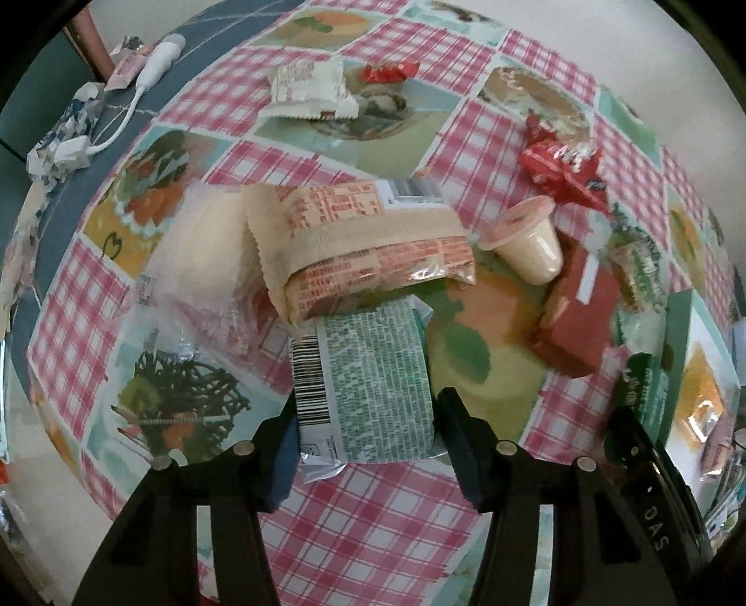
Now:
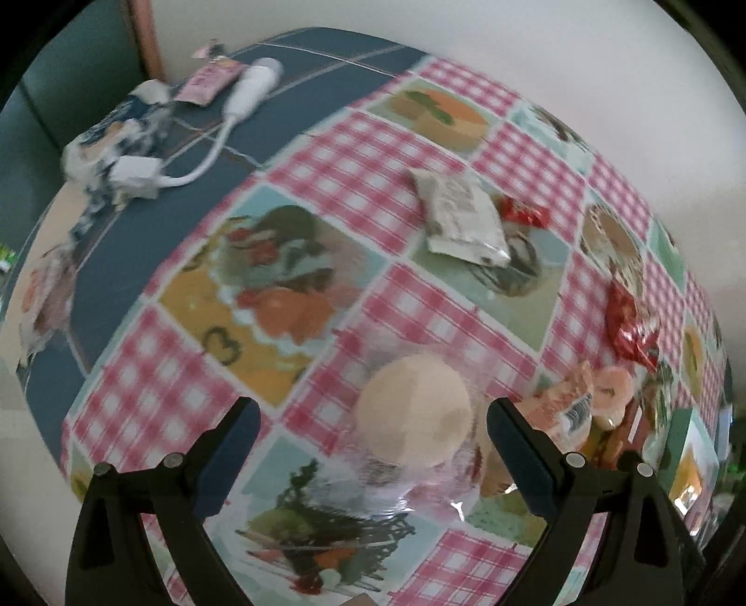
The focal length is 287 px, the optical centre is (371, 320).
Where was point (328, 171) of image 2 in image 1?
[204, 97]
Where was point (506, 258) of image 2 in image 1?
[352, 106]
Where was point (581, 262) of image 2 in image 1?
[478, 108]
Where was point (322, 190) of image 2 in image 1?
[196, 112]
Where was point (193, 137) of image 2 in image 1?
[118, 113]
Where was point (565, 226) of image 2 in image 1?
[457, 81]
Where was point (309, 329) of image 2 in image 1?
[165, 211]
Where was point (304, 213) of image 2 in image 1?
[178, 133]
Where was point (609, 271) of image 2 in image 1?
[525, 117]
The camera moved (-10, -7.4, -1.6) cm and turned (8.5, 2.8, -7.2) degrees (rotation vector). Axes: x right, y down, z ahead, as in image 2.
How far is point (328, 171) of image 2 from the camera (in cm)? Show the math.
Match in image 1: (204, 97)
Lens distortion: too large to triangulate
Estimated depth ≈ 20.1 cm
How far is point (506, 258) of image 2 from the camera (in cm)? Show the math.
Match in image 1: (352, 106)
Lens distortion: too large to triangulate
Estimated depth ≈ 18.7 cm
